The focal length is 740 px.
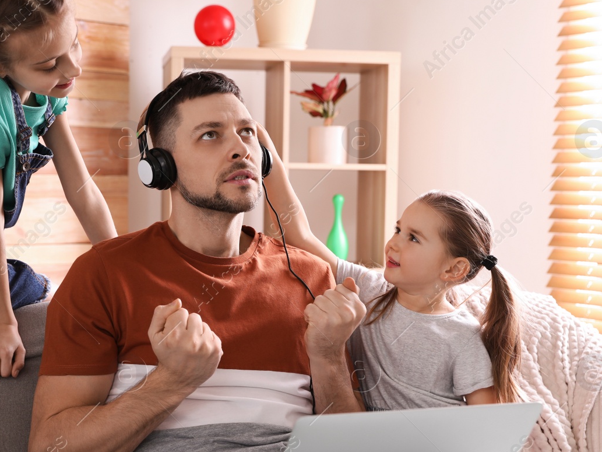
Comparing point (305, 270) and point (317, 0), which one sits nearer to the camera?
point (305, 270)

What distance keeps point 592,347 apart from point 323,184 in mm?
1658

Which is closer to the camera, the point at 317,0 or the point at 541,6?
the point at 541,6

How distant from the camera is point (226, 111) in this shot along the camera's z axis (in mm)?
1406

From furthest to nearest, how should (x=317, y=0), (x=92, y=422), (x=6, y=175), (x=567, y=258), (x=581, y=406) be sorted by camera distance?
(x=317, y=0), (x=567, y=258), (x=581, y=406), (x=6, y=175), (x=92, y=422)

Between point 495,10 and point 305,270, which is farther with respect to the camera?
point 495,10

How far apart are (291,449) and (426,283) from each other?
0.65m

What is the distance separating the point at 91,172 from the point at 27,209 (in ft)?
0.92

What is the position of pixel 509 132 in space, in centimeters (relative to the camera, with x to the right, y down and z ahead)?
(74, -33, 272)

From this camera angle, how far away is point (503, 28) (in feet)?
8.93

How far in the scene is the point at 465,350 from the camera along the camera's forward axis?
1392 millimetres

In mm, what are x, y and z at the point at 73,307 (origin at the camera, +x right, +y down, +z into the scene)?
(-380, 135, 1214)

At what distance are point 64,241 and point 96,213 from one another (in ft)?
3.97

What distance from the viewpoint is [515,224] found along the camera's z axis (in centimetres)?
266

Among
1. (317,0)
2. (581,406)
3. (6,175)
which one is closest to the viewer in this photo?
(6,175)

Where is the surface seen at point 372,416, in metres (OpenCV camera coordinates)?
(0.09, 0.23, 0.89)

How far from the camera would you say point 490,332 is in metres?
1.42

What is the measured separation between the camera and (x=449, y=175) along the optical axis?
2.91m

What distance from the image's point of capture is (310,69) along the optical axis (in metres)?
2.87

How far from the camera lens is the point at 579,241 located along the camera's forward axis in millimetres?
2542

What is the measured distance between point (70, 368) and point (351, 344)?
1.90ft

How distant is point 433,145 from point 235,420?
6.44ft

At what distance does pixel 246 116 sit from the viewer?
4.71 ft
